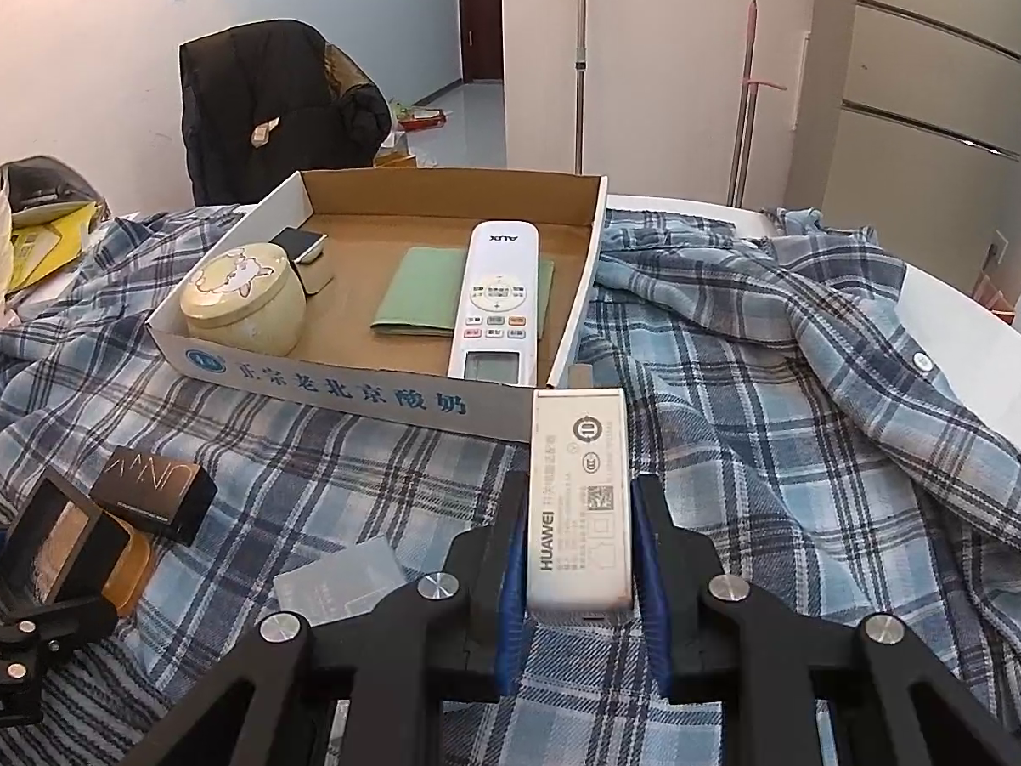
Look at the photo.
### Between the white Huawei adapter near column 581, row 491 and the small dark case near column 305, row 249, what's the distance?
(a) 19 in (b) 33 in (c) 10 in
(c) 10 in

### Hey, which is nearer the camera, the white Huawei adapter or the cardboard box?
(a) the cardboard box (b) the white Huawei adapter
(b) the white Huawei adapter

### How far off is the small dark case from whoever took this picture?
(a) 34 in (b) 11 in (c) 20 in
(b) 11 in

